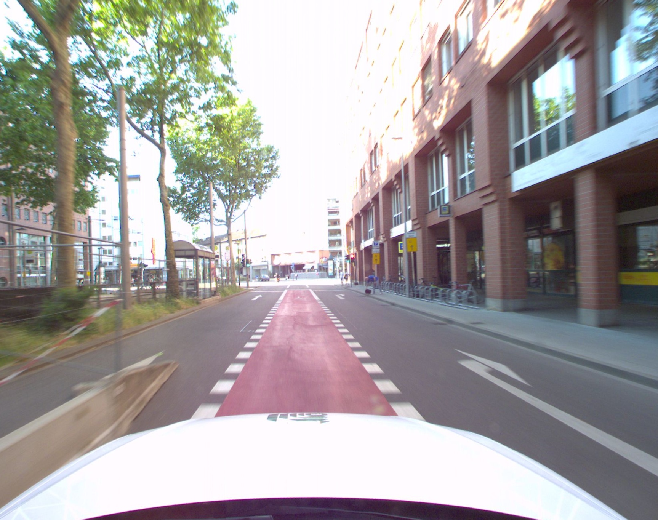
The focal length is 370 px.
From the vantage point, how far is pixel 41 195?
26.5 meters

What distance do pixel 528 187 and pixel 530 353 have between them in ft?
20.4

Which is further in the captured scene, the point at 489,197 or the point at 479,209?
the point at 479,209

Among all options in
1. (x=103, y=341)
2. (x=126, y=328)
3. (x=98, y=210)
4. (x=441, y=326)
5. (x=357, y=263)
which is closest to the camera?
(x=103, y=341)

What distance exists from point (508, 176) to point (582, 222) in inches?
142

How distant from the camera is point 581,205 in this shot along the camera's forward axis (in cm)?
963

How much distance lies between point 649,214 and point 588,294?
5.22 metres

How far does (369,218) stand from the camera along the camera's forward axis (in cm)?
3732

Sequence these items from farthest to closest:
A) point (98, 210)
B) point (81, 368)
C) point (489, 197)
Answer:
point (98, 210) → point (489, 197) → point (81, 368)

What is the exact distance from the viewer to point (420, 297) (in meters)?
18.7

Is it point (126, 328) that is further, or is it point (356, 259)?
point (356, 259)

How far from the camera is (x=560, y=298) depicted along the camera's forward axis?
15.7 meters

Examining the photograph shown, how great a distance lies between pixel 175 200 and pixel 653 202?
31215 mm

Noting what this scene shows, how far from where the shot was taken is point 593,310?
365 inches

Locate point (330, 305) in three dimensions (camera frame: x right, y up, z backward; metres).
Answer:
(-0.03, -2.17, -17.79)

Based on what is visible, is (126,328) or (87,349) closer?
(87,349)

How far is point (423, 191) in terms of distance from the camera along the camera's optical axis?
2027 cm

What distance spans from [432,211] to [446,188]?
4.92 feet

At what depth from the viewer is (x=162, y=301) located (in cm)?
1486

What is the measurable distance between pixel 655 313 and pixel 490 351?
637 cm

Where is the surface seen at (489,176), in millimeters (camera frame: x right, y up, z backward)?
(5189, 2675, -12875)

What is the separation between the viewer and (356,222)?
134ft

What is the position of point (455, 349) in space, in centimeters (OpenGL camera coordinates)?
(241, -173, -739)
